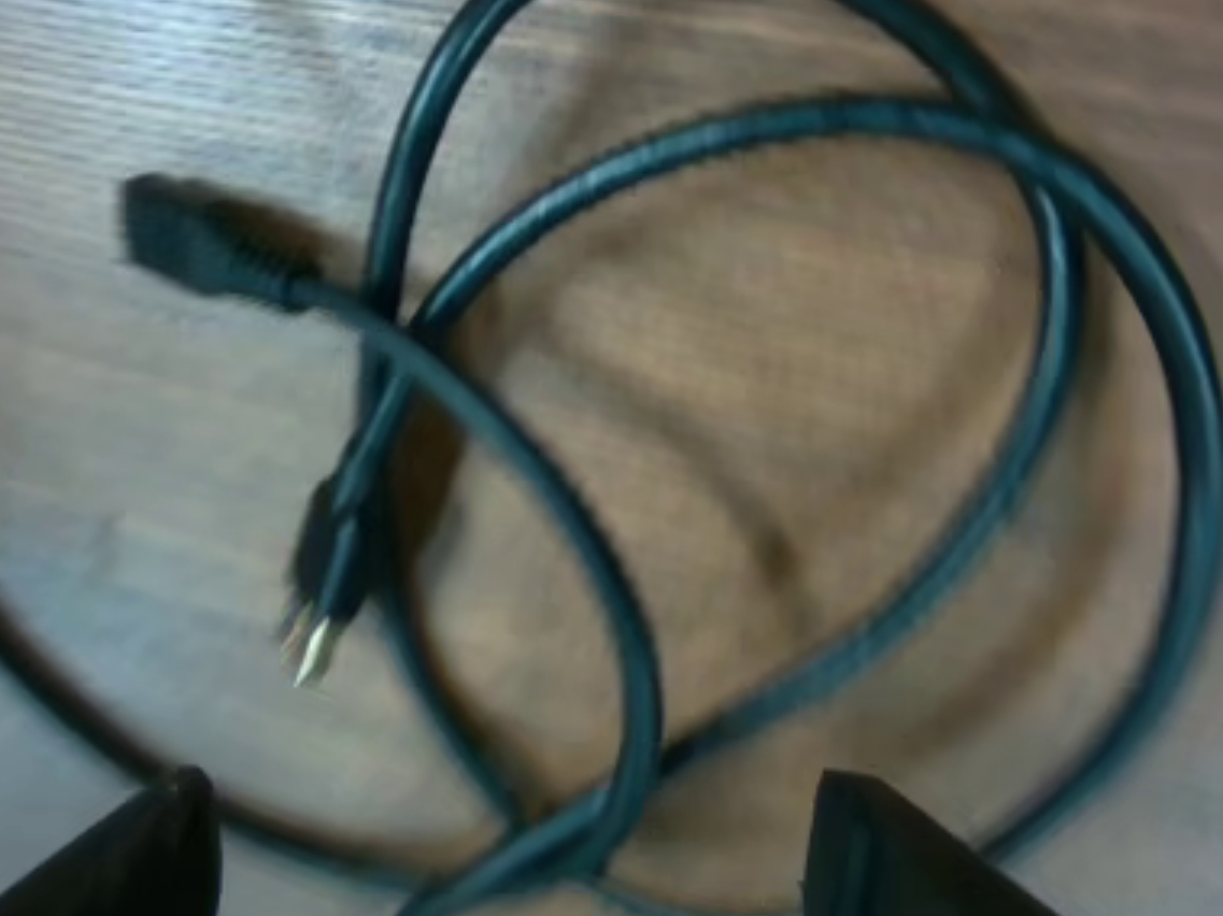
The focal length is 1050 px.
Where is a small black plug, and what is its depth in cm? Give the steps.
Pixel: (192, 246)
Edge pixels: (196, 288), (233, 202)
Apparent size = √((233 - 196)² + (288 - 202)²) = 94 px
Actual size ≈ 1.6 cm
Distance = focal length × actual size / apparent size = 1050 × 1.6 / 94 = 17.9 cm
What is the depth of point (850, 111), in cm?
13.7
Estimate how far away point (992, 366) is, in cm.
14.2
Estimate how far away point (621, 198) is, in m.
0.151
